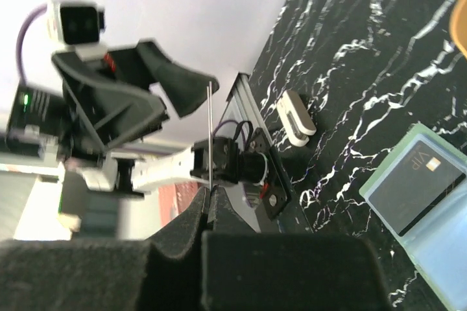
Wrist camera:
How wide do my fingers need to spread to hold the black credit card?
Answer: 2.0 in
How long is the black credit card physically?
Answer: 3.3 in
i need the depth for the black credit card
Answer: 10.4 in
